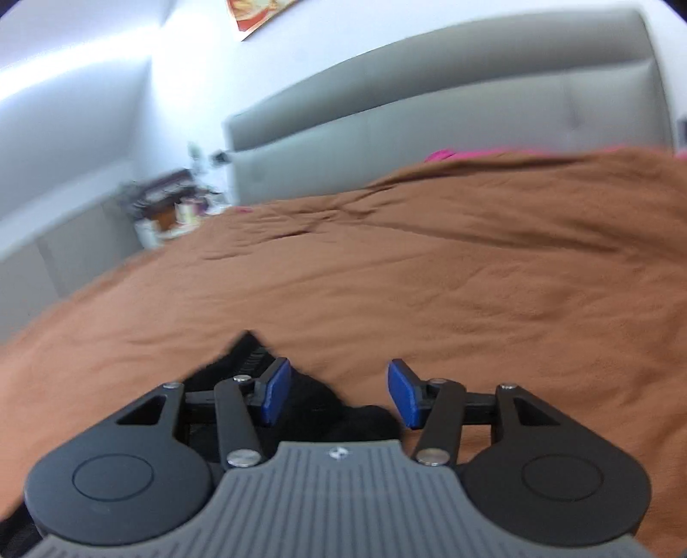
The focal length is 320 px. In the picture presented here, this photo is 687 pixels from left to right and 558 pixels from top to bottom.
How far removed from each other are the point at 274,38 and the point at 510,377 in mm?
1521

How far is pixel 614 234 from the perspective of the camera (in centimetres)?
26.0

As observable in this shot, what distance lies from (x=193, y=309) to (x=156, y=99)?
2306mm

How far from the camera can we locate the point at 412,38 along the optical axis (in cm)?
74.9

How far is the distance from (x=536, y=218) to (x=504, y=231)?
0.149 feet

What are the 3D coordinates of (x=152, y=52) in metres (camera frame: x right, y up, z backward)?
(-1.423, 1.751, -1.591)

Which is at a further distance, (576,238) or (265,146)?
(265,146)

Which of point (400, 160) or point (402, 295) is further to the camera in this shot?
point (400, 160)

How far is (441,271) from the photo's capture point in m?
0.353

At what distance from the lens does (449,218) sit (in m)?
0.428

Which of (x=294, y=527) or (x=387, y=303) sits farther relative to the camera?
(x=387, y=303)

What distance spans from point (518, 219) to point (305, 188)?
845 millimetres

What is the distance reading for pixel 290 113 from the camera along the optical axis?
3.542 feet

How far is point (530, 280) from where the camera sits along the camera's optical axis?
28.2cm

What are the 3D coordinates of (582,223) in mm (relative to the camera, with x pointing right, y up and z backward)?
(270, 73, -288)

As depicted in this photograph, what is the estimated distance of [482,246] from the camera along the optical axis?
36.7 centimetres

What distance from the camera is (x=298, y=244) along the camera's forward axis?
604 mm
